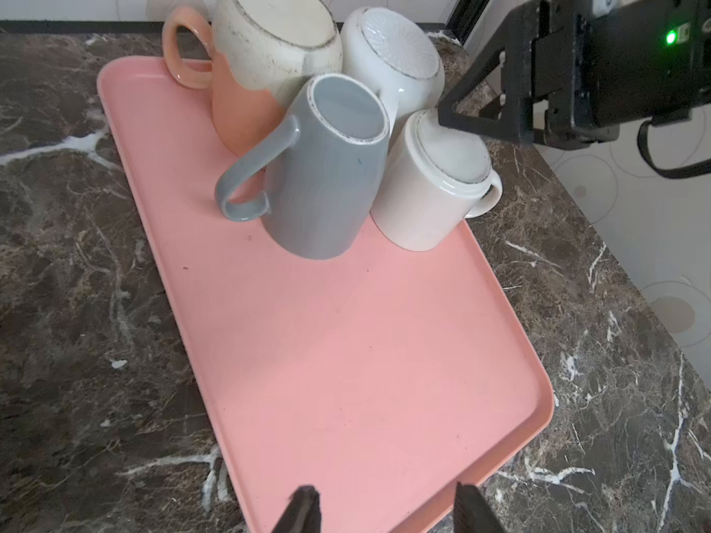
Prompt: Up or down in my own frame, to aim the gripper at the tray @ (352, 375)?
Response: Down

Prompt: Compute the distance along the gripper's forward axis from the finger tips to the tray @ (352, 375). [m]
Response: 0.147 meters

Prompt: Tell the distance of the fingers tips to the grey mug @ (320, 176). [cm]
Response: 17.5 centimeters

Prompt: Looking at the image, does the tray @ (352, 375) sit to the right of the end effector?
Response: No

